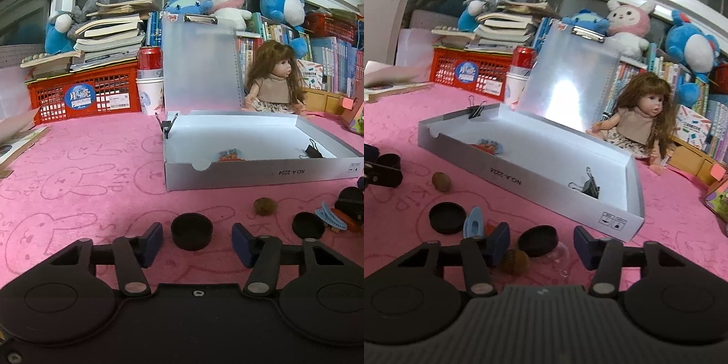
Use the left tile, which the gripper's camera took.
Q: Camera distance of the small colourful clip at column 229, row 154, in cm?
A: I'd estimate 28.4 cm.
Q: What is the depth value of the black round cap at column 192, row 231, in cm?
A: That's 16.6 cm.
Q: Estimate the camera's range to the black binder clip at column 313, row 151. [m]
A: Close to 0.307 m.
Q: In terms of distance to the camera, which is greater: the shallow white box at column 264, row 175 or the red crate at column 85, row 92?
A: The red crate is more distant.
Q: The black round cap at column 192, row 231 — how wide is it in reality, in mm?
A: About 33 mm, judging by the image.
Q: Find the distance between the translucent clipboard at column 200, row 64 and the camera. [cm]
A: It's roughly 51.6 cm from the lens.
